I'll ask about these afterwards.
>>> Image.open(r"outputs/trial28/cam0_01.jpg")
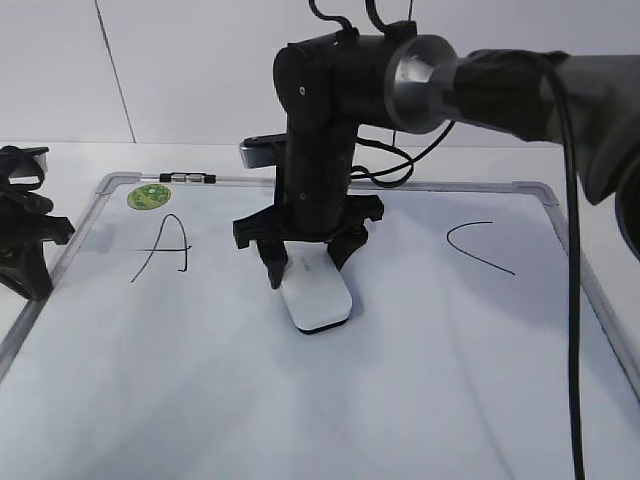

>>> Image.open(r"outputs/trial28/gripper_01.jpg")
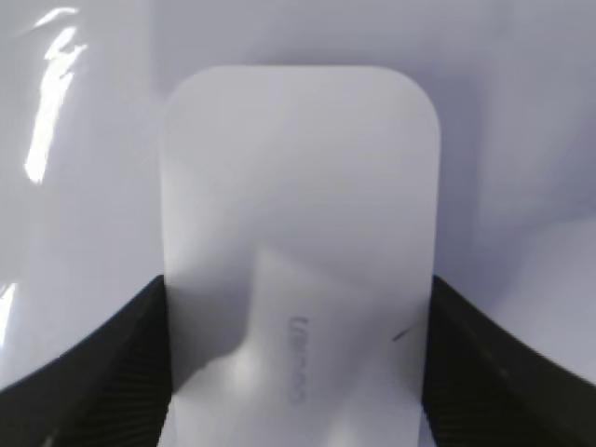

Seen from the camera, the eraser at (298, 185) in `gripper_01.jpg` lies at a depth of 10.2 cm.
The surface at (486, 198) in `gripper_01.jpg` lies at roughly 12.7 cm from the camera.
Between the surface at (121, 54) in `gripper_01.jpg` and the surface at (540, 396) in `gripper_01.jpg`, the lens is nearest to the surface at (540, 396) in `gripper_01.jpg`.
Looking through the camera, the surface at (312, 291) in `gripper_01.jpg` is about 10.7 cm away.
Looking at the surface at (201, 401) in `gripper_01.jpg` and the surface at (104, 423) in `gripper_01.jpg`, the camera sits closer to the surface at (104, 423) in `gripper_01.jpg`.
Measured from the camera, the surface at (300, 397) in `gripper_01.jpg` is 11.3 cm away.
